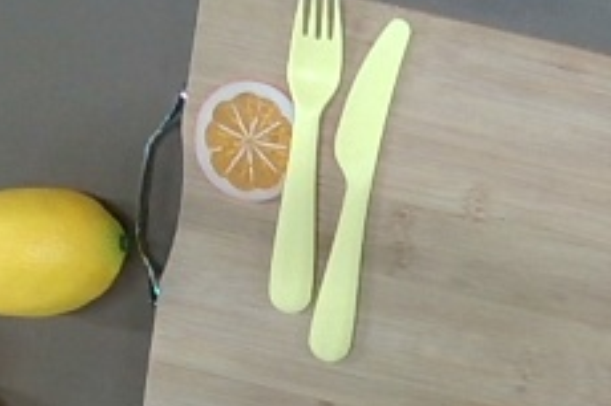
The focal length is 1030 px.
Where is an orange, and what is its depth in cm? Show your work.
Position in the image: (243, 126)
Endpoints: (243, 83), (243, 197)
Size in pixels = 197 - 83 = 114 px
Physical size ≈ 5.5 cm
Distance = focal length · physical size / size in pixels = 1030 · 5.5 / 114 = 49.7 cm
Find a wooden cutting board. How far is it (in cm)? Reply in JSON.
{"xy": [604, 245], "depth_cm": 51.1}
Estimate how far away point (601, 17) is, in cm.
49.0
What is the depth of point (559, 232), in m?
0.51
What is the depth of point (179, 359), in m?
0.55
